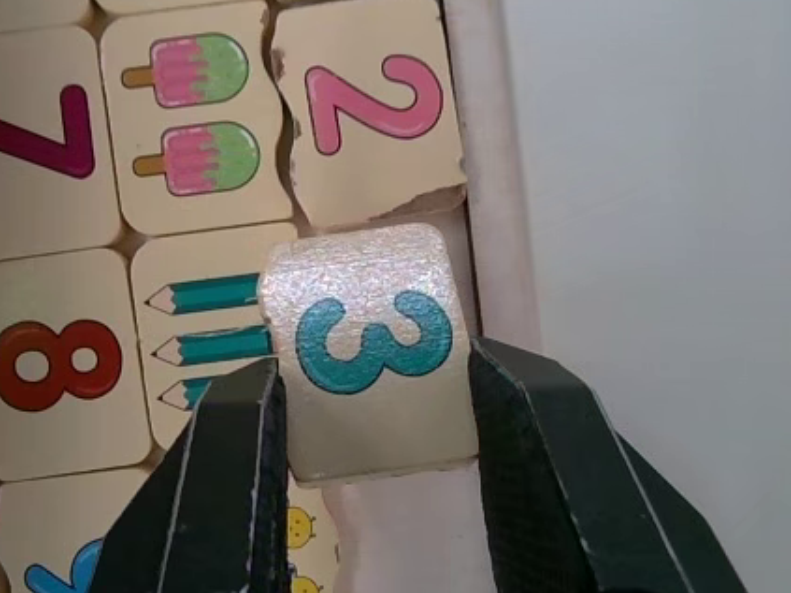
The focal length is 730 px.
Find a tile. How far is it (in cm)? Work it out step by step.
Position in the image: (361, 70)
Edge pixels: (351, 1), (384, 216)
Size in the image = sqrt((384 - 351)**2 + (216 - 1)**2) = 218 px
Actual size ~ 3.5 cm
Distance = focal length * actual size / size in the image = 730 * 3.5 / 218 = 11.7 cm
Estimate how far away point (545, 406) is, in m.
0.077
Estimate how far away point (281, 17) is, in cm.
11.9
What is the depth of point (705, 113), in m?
0.125
